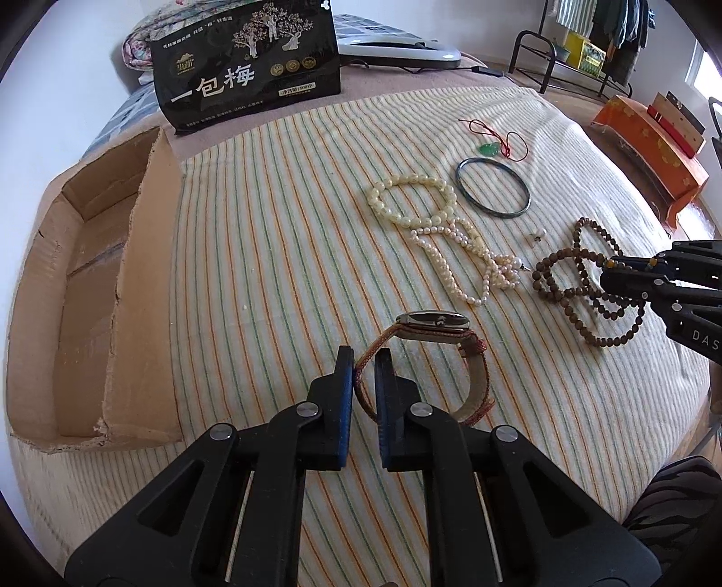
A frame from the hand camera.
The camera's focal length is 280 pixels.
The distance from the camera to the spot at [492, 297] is 160 mm.
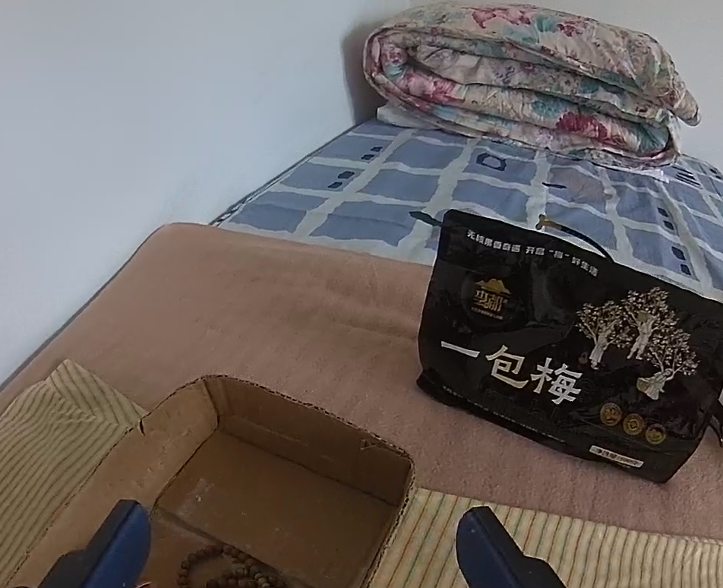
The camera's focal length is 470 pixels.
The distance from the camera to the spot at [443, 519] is 282 mm.
